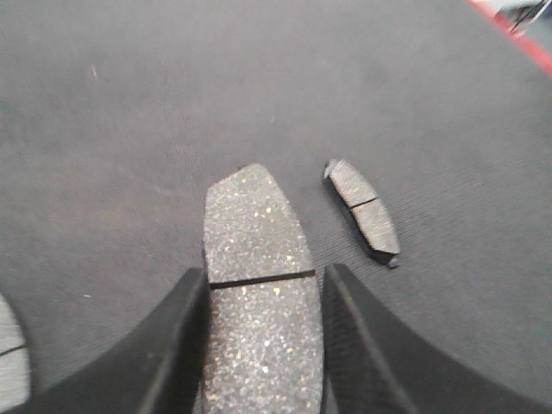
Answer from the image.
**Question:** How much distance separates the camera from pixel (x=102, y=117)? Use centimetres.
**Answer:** 37.6 cm

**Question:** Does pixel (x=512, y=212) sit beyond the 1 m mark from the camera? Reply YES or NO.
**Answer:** NO

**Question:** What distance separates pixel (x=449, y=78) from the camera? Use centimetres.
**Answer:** 53.1 cm

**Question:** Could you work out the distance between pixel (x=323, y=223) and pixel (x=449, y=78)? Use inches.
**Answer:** 11.5 in

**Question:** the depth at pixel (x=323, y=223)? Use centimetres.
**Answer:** 37.1 cm

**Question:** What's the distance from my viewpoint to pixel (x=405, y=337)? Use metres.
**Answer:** 0.081 m

